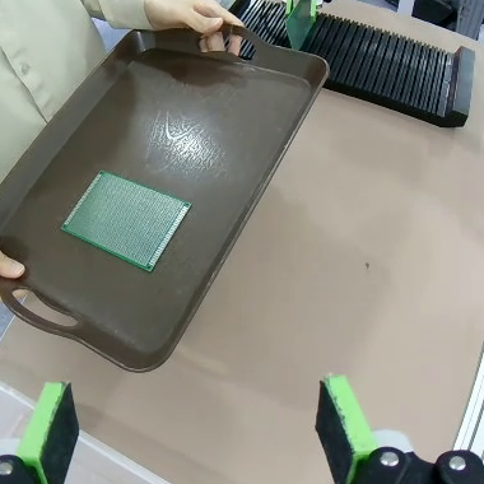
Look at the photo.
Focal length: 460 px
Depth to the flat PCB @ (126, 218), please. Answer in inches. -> 19.2 inches.
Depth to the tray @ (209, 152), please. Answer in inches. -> 19.8 inches.
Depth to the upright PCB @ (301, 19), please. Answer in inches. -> 28.0 inches.
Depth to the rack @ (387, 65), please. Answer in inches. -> 27.4 inches.
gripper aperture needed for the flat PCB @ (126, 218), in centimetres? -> 8.3 centimetres.
